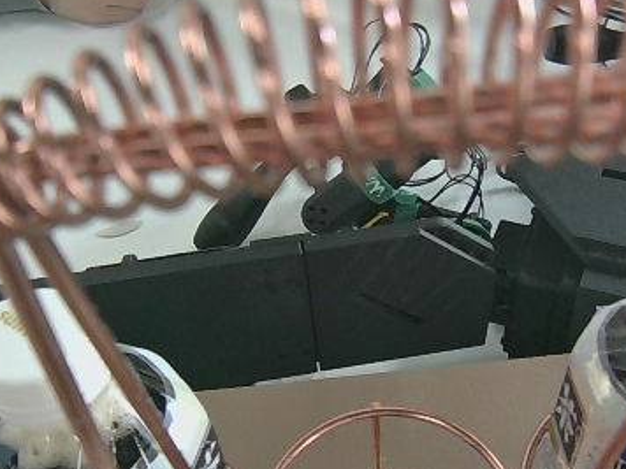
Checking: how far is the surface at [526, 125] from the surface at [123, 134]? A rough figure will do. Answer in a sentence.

A straight line from the surface at [526, 125] to the surface at [123, 134] would be 5 cm long.

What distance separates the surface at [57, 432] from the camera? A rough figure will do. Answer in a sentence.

The depth of the surface at [57, 432] is 20 cm.

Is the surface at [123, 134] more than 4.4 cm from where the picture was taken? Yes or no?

yes

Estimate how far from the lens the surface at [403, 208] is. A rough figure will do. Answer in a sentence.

The scene depth at the surface at [403, 208] is 55 cm.

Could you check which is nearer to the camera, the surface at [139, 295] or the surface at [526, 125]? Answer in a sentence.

Looking at the surface at [139, 295] and the surface at [526, 125], what sits nearer the lens is the surface at [526, 125].

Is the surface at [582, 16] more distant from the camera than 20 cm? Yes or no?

no

